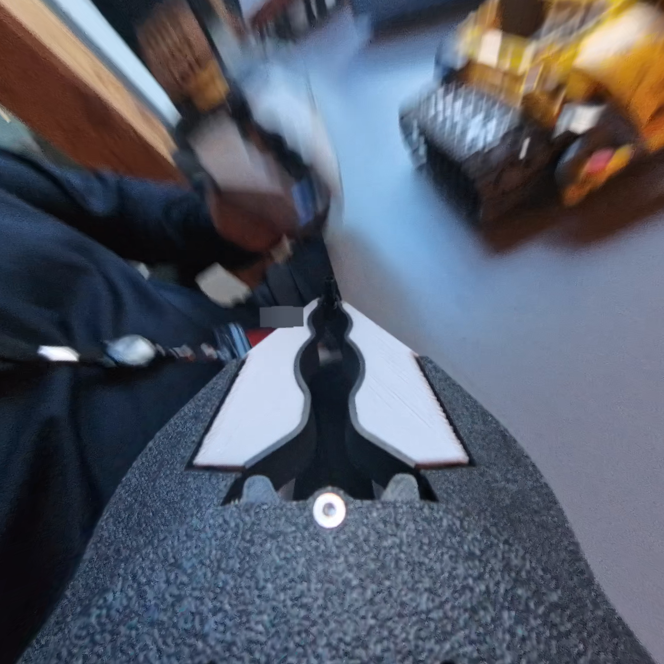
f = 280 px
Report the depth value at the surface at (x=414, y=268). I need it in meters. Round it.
0.20 m.

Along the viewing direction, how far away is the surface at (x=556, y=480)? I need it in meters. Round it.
0.12 m.

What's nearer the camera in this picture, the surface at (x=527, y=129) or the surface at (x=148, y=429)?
The surface at (x=527, y=129).

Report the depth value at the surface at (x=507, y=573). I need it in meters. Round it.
0.04 m.

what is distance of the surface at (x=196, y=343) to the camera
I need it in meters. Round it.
0.26 m.

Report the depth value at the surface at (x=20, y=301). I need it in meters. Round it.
0.19 m.

